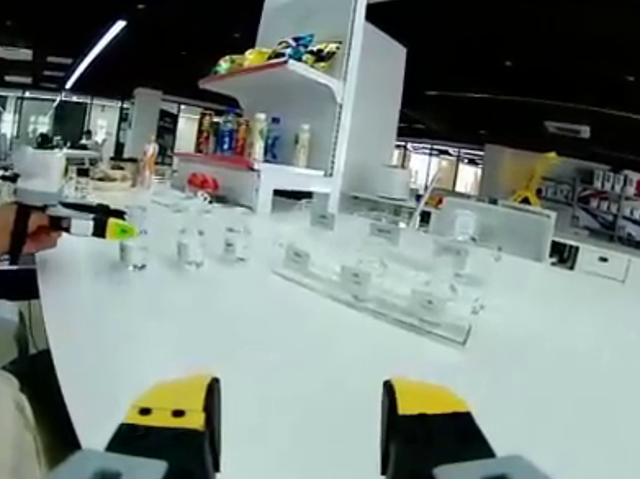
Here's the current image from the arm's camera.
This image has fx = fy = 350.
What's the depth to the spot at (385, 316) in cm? 44.0 cm.
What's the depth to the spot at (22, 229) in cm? 32.6 cm.
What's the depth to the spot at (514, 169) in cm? 241.5 cm.
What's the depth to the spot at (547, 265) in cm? 95.6 cm.
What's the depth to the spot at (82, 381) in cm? 20.7 cm.
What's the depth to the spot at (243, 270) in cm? 55.1 cm.
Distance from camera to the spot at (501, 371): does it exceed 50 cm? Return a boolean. False
